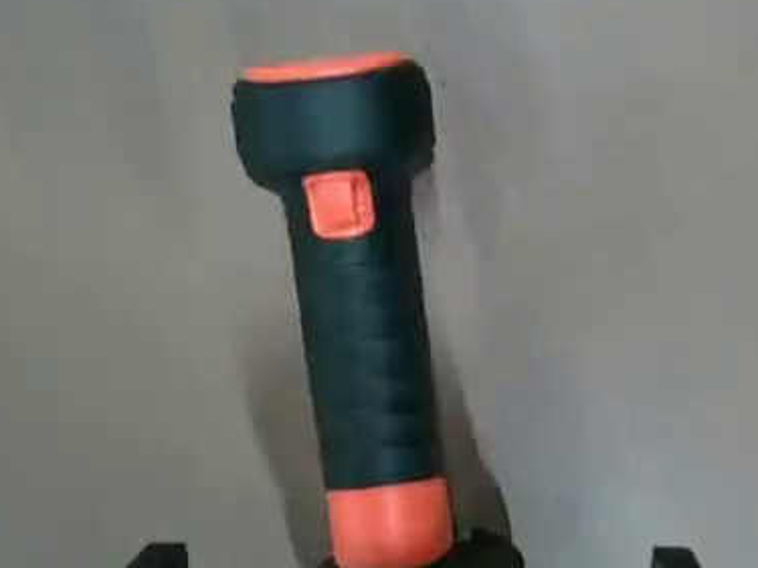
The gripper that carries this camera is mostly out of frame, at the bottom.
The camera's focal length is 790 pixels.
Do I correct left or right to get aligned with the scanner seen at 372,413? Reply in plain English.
Left, no doubt.
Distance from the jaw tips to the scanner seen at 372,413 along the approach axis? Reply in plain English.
4.0 centimeters.
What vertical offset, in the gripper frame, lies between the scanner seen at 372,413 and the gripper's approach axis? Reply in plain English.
You need 1.9 centimeters up.
